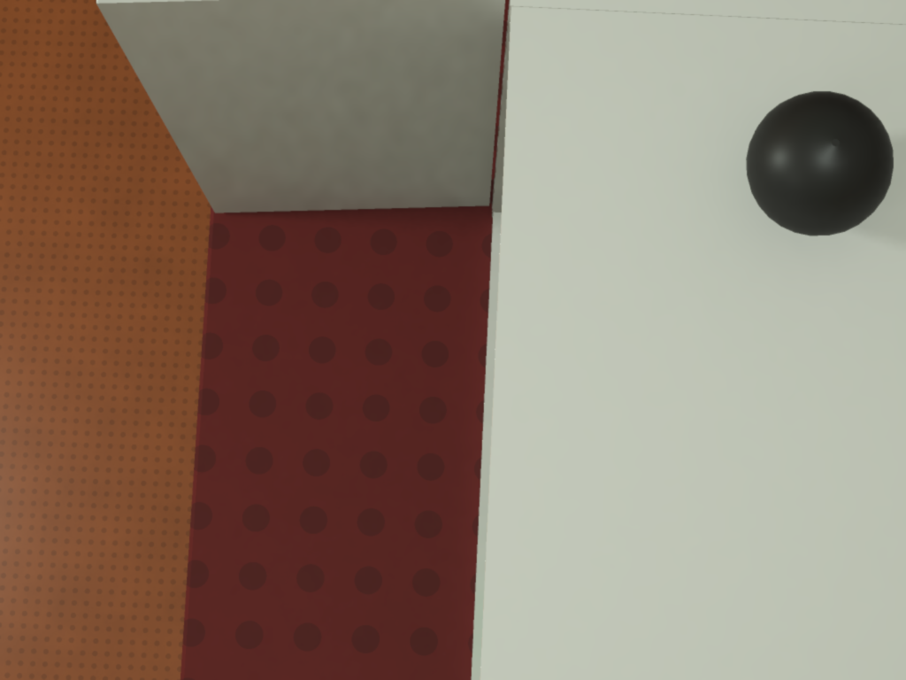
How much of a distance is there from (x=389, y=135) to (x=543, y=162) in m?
0.17

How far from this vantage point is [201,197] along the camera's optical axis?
157.9 cm

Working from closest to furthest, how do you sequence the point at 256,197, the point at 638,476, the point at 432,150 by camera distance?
the point at 638,476
the point at 432,150
the point at 256,197

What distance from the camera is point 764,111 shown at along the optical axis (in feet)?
1.69

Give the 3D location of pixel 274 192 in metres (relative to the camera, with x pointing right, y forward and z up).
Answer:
(-0.081, 0.748, 0.067)

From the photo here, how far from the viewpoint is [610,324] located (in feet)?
1.65

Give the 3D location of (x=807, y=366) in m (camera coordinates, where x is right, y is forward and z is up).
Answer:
(0.108, 0.501, -0.008)

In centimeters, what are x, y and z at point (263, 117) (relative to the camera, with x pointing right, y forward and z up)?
(-7.4, 64.1, 8.6)

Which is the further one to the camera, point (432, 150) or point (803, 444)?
point (432, 150)

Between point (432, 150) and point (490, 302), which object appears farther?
point (490, 302)

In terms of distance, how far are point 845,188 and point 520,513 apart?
0.13 metres

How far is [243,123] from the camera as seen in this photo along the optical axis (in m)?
0.65

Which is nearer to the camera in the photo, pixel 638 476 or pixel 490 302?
pixel 638 476

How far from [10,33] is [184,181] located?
0.755ft

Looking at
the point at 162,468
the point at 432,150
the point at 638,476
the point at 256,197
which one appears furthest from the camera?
the point at 162,468

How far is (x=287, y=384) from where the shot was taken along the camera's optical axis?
0.77 m

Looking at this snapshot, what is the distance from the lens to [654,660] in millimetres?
485

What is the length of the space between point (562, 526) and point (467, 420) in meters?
0.28

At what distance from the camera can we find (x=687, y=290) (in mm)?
505

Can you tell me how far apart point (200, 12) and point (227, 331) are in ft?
0.86

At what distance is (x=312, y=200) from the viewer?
2.505ft

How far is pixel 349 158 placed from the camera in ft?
2.29

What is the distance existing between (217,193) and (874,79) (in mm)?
332
